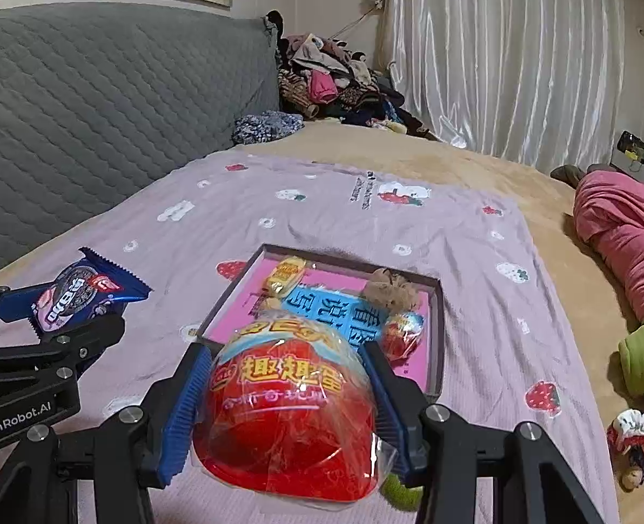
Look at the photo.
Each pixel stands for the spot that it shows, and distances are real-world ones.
The segment joining point 310,115 and point 250,6 has a length of 0.87 metres.
Seen from the camera, point 555,346 lies at a depth of 0.43 metres.
From the lens, point 64,339 is about 0.12 metres away.
Looking at point 29,254 and point 389,31, the camera sits closer to point 29,254.
